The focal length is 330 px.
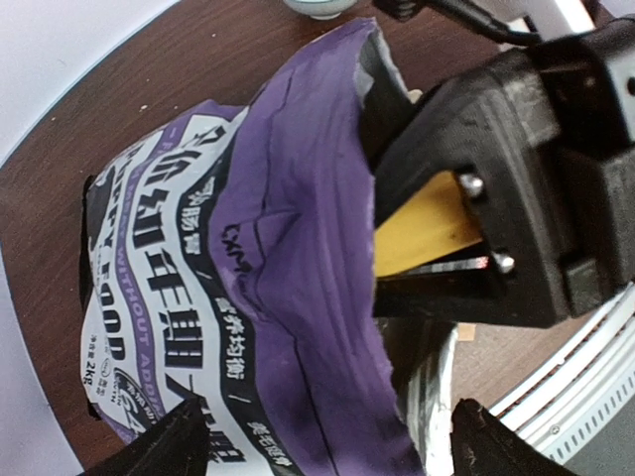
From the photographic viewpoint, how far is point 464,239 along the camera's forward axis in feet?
0.28

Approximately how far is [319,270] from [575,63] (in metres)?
0.07

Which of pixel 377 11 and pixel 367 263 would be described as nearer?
pixel 367 263

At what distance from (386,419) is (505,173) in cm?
7.8

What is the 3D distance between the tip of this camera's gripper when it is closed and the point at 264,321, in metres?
0.04

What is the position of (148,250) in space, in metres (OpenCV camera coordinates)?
(-0.078, 0.001, 0.134)

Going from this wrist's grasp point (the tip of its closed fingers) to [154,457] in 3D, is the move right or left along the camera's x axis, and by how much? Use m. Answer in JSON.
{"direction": "left", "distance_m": 0.040}

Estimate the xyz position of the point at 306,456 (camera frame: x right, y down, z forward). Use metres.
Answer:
(-0.008, 0.087, 0.122)

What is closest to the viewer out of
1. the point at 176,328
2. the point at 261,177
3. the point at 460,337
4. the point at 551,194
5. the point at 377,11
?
the point at 551,194

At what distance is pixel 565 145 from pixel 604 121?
1.1 centimetres

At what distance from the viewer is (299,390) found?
112 millimetres

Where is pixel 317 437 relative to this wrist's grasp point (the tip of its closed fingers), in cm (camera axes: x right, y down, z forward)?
(-0.4, 2.0, 2.2)

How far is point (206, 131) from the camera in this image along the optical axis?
6.51 inches

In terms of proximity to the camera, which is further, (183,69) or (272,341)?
(183,69)

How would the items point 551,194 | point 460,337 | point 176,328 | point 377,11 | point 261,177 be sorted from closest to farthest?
point 551,194, point 261,177, point 176,328, point 460,337, point 377,11

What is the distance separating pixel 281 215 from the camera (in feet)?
0.33

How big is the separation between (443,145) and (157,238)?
117mm

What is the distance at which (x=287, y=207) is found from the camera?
0.10m

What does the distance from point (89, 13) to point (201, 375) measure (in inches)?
22.45

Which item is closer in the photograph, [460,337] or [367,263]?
[367,263]

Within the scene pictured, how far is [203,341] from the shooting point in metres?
0.13

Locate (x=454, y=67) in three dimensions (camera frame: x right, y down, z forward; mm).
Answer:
(153, -215, 339)

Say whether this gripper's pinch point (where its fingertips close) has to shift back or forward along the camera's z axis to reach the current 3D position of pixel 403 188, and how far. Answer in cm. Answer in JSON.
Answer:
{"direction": "back", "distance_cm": 1.9}

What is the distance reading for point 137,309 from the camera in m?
0.14

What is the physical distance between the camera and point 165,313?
0.14 meters

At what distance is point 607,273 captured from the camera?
5.9 centimetres

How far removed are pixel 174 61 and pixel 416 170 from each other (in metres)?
0.46
